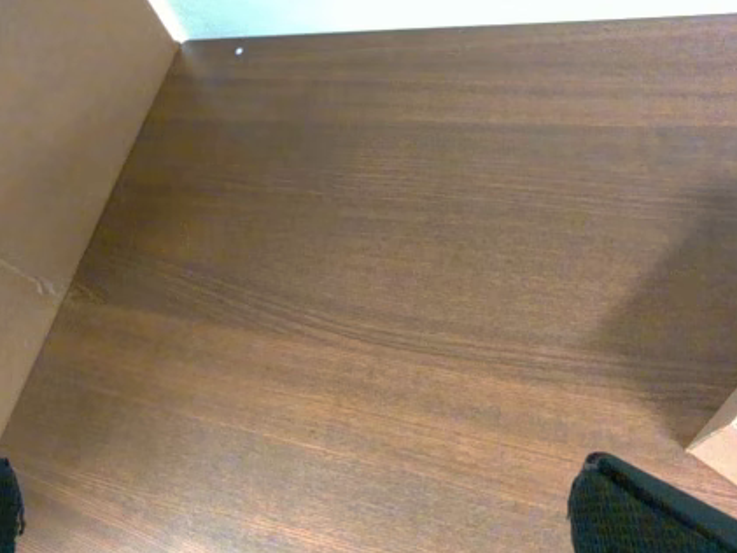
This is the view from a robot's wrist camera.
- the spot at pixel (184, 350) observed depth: 591 mm
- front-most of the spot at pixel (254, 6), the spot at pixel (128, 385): The spot at pixel (128, 385)
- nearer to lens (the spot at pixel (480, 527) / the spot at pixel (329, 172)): The spot at pixel (480, 527)
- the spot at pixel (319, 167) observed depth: 660 mm
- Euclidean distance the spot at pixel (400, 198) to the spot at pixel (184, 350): 282 mm
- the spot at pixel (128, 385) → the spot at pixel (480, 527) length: 378 mm
